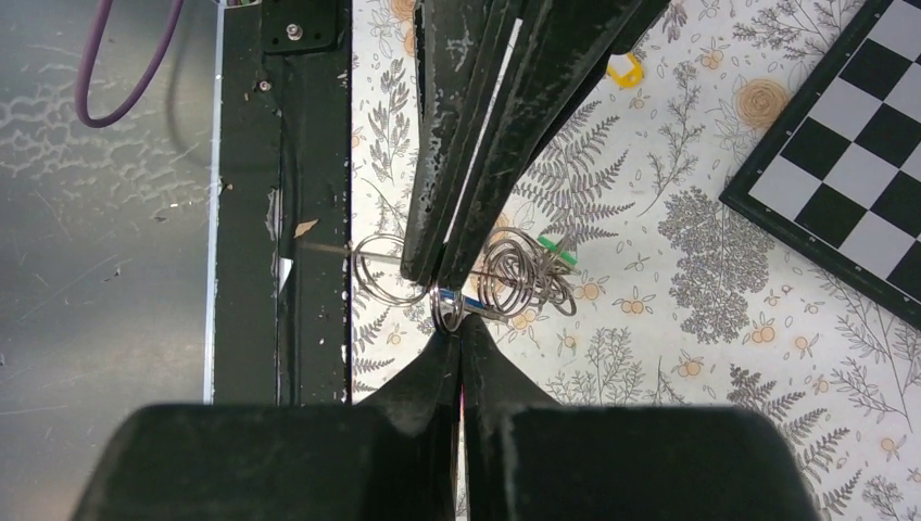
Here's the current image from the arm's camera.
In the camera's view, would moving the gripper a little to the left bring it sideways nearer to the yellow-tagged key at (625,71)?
no
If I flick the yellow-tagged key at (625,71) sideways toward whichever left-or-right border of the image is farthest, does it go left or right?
left
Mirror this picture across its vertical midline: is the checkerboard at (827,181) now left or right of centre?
left
